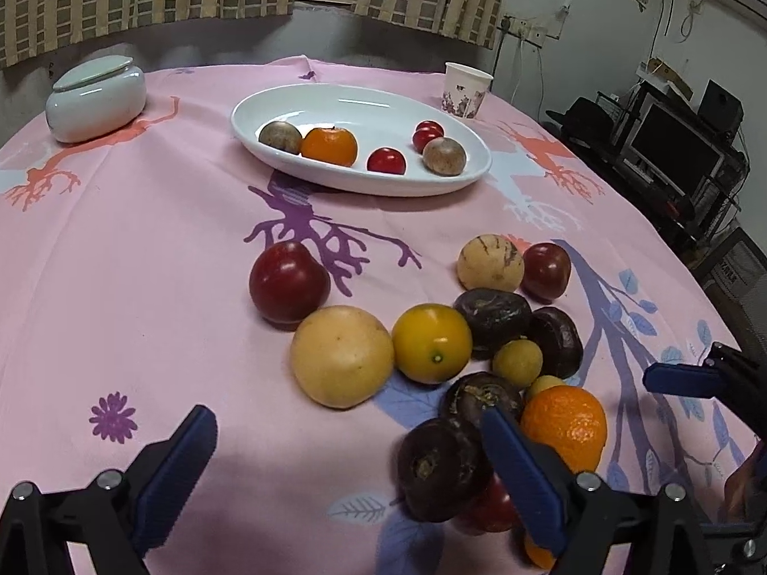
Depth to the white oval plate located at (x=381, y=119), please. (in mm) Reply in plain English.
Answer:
I'd say 371 millimeters.
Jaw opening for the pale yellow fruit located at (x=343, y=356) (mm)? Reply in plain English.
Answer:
My estimate is 44 millimeters.
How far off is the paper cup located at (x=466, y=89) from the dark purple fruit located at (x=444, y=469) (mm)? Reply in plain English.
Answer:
approx 479 millimeters
